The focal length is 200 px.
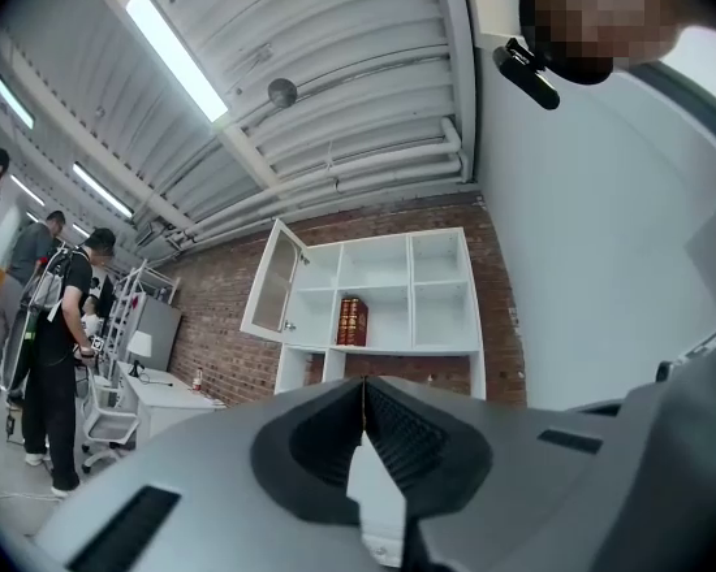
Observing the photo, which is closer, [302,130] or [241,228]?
[302,130]

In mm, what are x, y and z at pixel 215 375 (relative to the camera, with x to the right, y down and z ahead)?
(-1323, 842, 1522)

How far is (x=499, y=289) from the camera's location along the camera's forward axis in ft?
3.447

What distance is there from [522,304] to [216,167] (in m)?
2.994

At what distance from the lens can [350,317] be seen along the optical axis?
1051 mm

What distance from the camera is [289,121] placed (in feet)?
4.299

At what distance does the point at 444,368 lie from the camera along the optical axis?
982 millimetres

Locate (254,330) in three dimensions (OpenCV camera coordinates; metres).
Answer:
(-0.486, 0.215, 0.858)

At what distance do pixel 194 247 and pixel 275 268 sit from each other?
3002mm

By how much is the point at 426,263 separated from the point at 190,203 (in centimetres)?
322.7

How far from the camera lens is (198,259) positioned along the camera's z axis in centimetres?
257.6

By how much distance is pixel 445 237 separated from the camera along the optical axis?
1.016 m

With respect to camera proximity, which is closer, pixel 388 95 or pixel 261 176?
pixel 388 95

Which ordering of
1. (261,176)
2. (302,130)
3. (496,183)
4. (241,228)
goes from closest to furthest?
(496,183)
(302,130)
(261,176)
(241,228)

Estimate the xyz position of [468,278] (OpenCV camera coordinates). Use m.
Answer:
(0.517, -0.031, 0.853)

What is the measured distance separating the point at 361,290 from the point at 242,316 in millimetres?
1295

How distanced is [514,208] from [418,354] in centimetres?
94.8

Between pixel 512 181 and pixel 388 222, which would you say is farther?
pixel 388 222

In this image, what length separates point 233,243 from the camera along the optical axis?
231.1 centimetres

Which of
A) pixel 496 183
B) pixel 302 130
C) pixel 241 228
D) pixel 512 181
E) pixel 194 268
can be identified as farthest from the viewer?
pixel 194 268

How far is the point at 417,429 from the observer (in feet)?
0.220

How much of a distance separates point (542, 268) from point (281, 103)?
1.657 metres

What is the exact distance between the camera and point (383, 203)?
5.443ft
